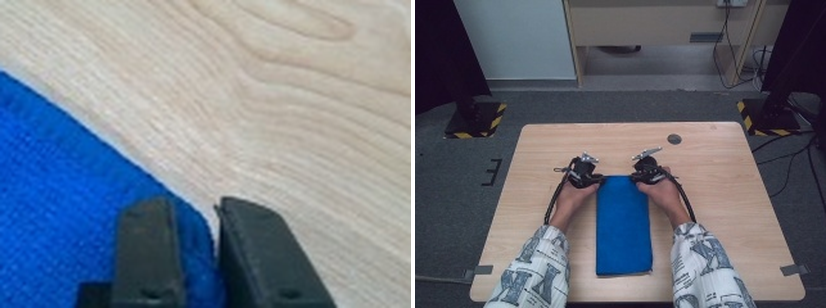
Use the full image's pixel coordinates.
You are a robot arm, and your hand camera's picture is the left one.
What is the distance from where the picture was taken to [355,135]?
0.129m

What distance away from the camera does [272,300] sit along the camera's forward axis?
72 millimetres

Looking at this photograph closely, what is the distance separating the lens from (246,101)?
0.133 metres

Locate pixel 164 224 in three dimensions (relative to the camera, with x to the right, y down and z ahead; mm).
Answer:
(-6, 10, 88)

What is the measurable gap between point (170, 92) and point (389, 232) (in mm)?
53

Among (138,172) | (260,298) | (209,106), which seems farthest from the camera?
(209,106)

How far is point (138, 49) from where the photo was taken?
140 millimetres

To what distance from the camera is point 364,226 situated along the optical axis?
0.392ft

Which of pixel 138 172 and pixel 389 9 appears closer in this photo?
pixel 138 172

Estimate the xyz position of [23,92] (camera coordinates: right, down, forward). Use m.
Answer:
(-0.034, -0.011, 0.115)

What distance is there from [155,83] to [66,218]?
0.047 m

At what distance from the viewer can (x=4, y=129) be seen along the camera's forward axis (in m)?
0.109

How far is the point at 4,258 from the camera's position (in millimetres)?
94

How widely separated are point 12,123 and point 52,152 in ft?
0.035

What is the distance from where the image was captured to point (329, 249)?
117mm

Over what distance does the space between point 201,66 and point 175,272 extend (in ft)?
0.229

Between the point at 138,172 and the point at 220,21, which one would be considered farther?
the point at 220,21
